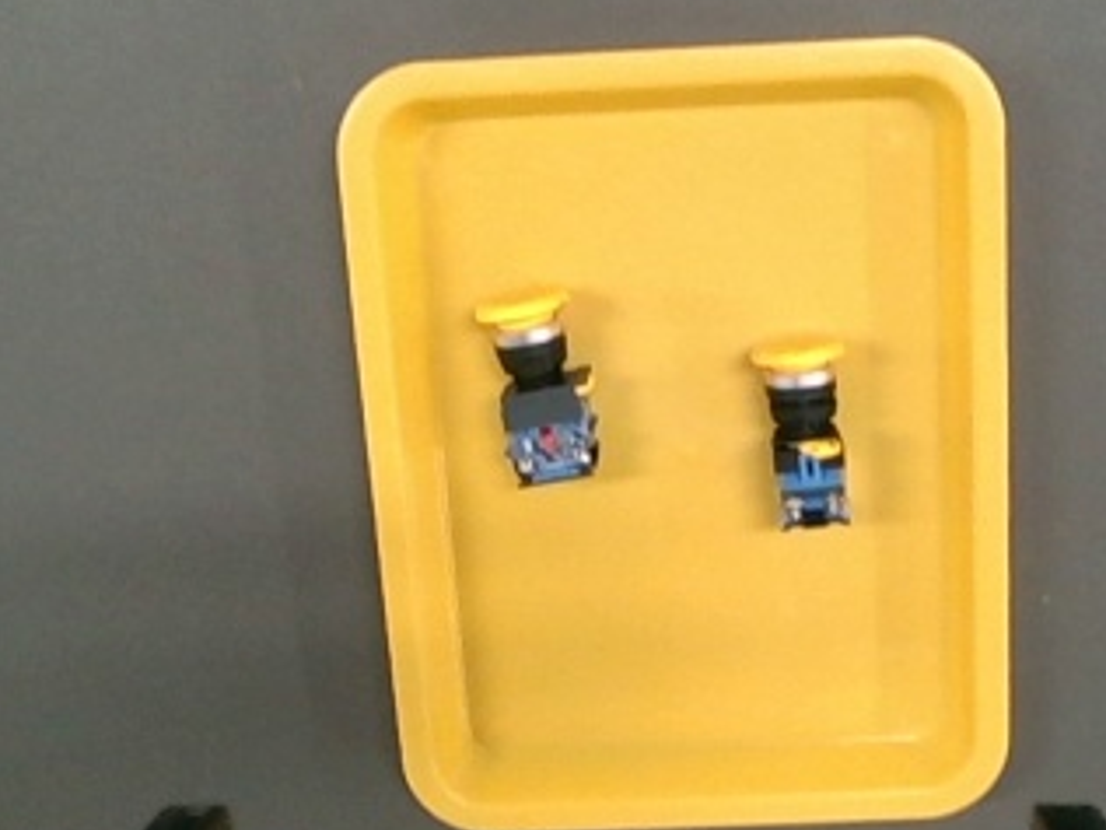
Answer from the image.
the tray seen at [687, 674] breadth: 27 cm
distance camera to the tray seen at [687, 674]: 61 cm
